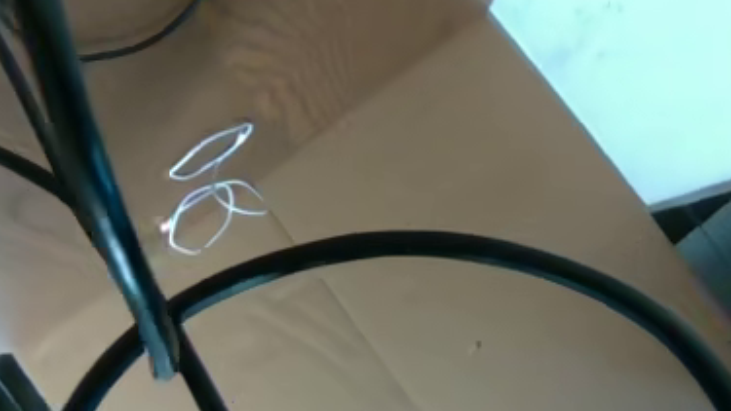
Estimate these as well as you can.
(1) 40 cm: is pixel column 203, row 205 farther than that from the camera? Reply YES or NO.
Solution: YES.
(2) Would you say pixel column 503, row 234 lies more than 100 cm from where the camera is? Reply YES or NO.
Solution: NO.
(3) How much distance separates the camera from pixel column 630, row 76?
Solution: 72.3 cm.
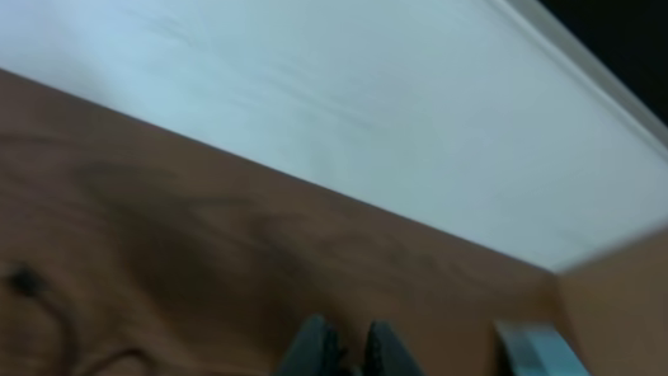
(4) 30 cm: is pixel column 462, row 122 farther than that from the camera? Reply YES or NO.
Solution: YES.
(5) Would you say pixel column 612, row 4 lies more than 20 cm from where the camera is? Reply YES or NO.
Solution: YES.
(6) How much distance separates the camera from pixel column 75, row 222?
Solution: 41.6 cm.
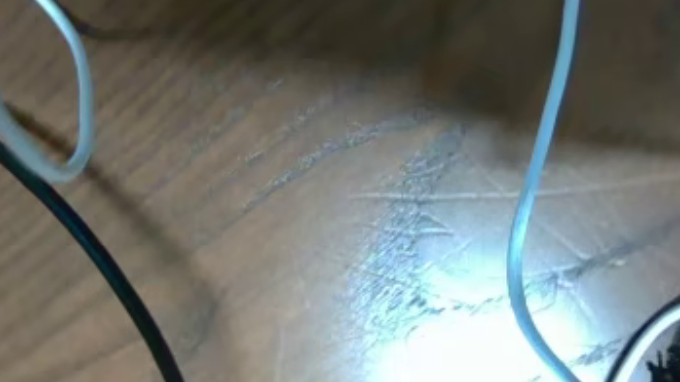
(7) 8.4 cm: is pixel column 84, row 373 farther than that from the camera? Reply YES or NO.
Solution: YES.
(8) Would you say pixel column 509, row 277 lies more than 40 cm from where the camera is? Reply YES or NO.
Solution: NO.
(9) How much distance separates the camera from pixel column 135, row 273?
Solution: 17.6 cm.
